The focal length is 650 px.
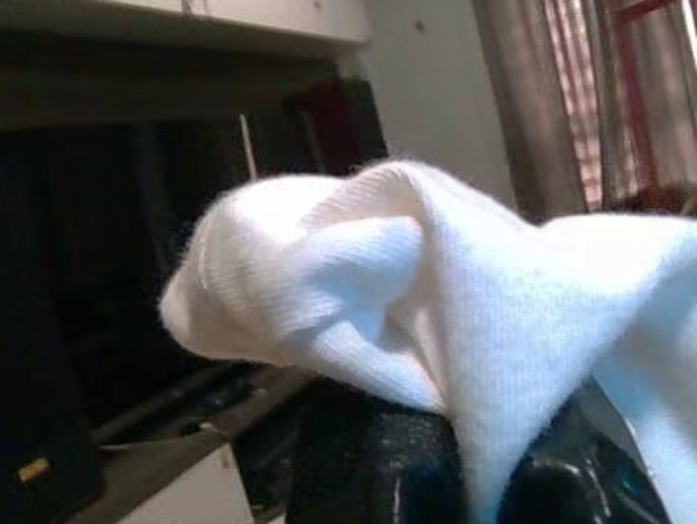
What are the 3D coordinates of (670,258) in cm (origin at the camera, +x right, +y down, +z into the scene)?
(4.3, 0.0, 8.3)

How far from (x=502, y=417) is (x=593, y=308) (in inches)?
0.63

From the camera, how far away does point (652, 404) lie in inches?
3.60

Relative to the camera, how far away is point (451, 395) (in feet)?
0.209

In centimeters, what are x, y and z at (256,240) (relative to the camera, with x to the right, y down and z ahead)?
(-1.0, -0.2, 7.1)

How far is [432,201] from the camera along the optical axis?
0.065 metres

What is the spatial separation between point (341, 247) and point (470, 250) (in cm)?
1.3

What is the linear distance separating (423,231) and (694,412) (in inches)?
2.17

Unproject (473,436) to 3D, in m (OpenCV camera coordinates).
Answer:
(0.012, 0.017, 0.062)

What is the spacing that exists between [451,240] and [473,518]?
0.028m

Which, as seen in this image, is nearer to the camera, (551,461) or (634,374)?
(551,461)

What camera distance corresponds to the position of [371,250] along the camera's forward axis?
65 millimetres

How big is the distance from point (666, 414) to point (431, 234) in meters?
0.052

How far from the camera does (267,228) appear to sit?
7.2 centimetres

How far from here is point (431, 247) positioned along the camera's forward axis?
66 mm

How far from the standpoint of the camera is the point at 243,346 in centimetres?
7.5

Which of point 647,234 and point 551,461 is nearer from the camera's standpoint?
point 551,461

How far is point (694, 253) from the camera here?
0.283 feet

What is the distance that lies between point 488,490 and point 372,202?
0.105 ft

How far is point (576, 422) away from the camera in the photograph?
2.52 inches
